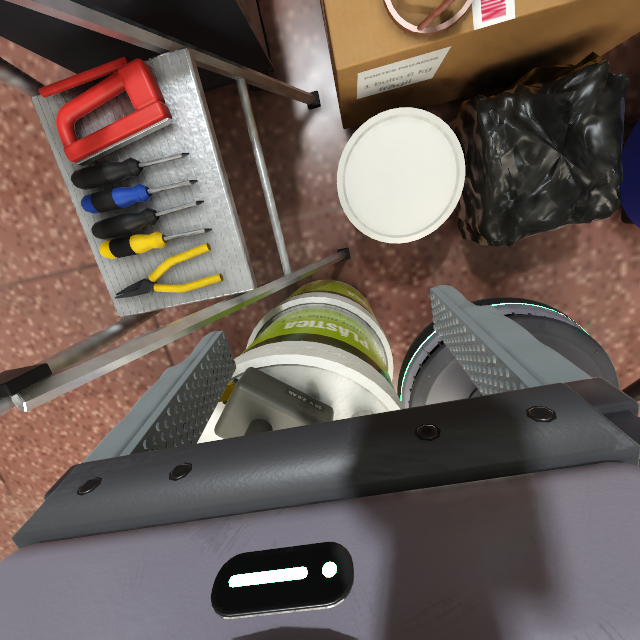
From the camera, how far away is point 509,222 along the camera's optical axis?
614mm

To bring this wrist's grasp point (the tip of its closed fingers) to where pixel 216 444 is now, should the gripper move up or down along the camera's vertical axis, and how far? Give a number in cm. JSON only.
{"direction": "down", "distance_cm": 2.2}

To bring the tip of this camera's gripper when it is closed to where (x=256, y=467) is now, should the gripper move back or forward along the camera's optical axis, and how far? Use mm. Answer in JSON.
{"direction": "back", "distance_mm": 119}

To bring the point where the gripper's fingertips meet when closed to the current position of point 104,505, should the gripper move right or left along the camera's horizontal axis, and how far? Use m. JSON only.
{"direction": "left", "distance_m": 0.046}

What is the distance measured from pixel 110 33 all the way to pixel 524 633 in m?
0.54

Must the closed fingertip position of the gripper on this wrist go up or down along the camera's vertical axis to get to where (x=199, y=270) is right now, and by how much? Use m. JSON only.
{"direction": "up", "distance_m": 0.078}

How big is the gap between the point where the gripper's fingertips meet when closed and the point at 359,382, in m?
0.22

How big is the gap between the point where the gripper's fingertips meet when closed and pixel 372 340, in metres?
0.44

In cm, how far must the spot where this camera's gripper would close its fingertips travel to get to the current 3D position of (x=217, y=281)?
35.4

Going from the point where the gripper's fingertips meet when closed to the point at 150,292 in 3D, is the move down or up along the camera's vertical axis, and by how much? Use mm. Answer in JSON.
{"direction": "up", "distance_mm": 47}

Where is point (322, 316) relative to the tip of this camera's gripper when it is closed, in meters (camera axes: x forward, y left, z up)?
(0.401, 0.000, 0.011)

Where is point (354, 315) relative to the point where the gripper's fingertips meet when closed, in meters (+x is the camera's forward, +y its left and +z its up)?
(0.472, -0.062, 0.014)

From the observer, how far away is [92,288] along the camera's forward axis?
0.99 meters

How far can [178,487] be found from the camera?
6.7 centimetres

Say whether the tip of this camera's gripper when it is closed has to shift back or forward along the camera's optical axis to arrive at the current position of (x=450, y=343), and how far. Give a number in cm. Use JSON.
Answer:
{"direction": "back", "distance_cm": 2.9}

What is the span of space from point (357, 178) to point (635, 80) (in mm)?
678

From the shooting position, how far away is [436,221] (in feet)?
1.95

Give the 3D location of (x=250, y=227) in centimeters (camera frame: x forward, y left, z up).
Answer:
(89.6, 18.2, 24.2)

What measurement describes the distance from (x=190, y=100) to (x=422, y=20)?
1.035ft

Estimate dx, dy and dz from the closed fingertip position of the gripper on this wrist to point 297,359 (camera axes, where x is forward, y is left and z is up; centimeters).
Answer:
(20.5, 3.0, -4.0)
